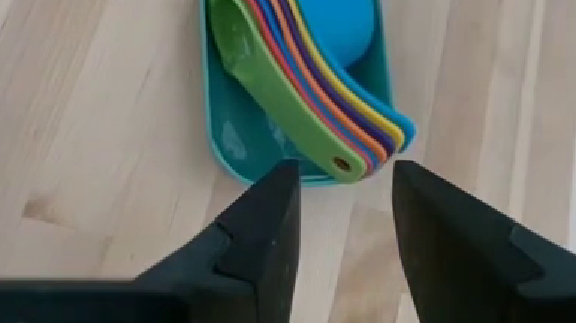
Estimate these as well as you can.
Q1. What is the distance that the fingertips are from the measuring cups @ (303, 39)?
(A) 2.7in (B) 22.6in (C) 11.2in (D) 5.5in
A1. (D)

